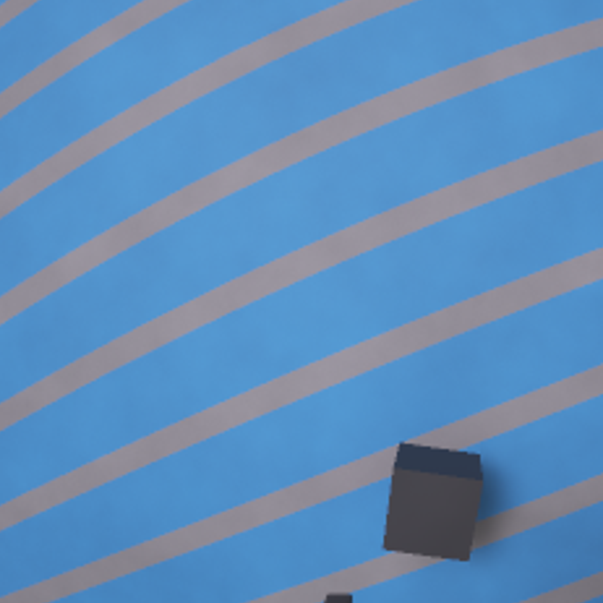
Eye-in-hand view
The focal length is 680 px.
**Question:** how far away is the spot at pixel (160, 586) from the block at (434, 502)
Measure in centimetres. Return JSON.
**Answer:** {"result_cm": 18.4}

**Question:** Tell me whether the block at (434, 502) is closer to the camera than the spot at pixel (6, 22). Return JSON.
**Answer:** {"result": true}

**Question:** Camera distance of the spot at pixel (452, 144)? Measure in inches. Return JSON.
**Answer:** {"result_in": 12.6}

